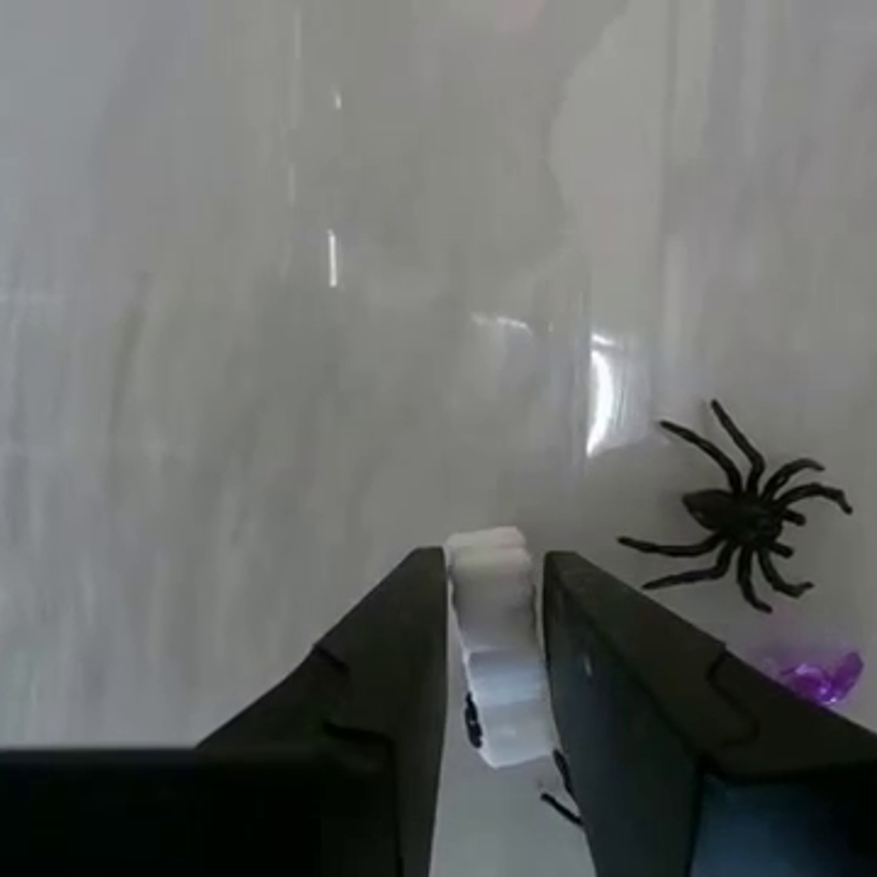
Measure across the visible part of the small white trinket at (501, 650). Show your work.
True size ~ 3.6 cm
Endpoints: (485, 529), (516, 765)
Apparent size = sqrt((516 - 485)**2 + (765 - 529)**2) = 238 px
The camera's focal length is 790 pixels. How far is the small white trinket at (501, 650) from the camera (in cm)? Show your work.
Distance from the camera = focal length * true size / apparent size = 790 * 3.6 / 238 = 11.9 cm
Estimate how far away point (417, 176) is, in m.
0.114
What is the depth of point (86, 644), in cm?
11.6
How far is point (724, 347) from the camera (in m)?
0.119
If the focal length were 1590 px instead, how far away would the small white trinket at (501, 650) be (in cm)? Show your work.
Distance from the camera = focal length * true size / apparent size = 1590 * 3.6 / 238 = 24.1 cm
